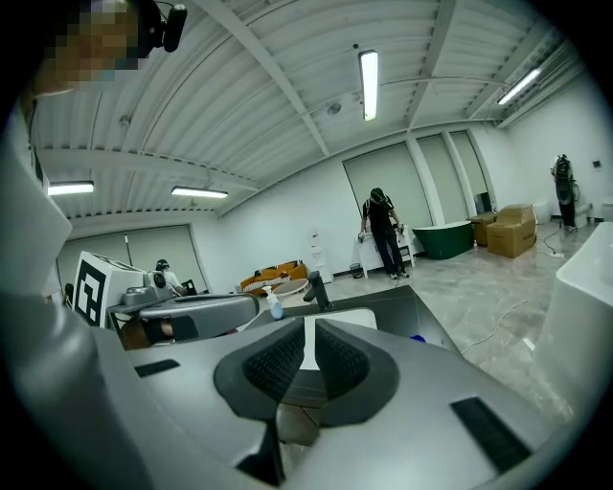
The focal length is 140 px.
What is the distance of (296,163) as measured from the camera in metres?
3.17

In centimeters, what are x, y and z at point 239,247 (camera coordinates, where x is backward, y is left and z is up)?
(-413.1, 211.2, 2.8)

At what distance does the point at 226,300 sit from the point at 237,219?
456.3 cm

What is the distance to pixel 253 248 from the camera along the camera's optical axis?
400.5cm

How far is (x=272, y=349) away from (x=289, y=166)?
3803mm

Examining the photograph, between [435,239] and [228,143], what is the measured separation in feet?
12.74

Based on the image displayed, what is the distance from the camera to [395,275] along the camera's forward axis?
2.27 meters

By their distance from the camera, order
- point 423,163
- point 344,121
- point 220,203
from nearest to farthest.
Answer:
point 344,121 < point 423,163 < point 220,203

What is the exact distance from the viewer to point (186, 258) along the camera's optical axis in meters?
3.23

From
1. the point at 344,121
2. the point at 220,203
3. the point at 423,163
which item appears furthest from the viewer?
the point at 220,203

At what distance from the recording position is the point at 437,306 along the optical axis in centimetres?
122.0

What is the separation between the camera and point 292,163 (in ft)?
10.35

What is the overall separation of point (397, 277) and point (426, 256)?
3.520 feet

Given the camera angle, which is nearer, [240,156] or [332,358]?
[332,358]

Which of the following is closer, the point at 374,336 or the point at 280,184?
the point at 374,336

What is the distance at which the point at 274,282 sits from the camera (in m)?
3.30

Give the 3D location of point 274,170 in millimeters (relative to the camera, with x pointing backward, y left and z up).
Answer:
(-3245, 866, 1898)

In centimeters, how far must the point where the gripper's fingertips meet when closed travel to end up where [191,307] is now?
8.9

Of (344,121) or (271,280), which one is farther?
(271,280)

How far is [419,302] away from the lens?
43.8 cm

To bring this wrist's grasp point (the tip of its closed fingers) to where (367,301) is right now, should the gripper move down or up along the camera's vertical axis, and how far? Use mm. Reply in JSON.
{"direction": "down", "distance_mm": 184}

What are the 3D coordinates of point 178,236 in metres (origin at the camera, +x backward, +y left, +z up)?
(-3.145, 3.566, 0.313)

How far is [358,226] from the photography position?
313.3 centimetres

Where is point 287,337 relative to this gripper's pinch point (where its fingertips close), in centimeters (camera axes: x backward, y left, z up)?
(2.3, 0.7, -0.4)

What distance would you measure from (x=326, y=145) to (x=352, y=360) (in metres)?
3.58

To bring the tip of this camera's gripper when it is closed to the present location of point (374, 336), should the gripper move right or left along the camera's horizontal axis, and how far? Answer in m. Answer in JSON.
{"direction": "right", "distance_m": 0.044}

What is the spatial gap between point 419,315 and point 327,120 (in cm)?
289.5
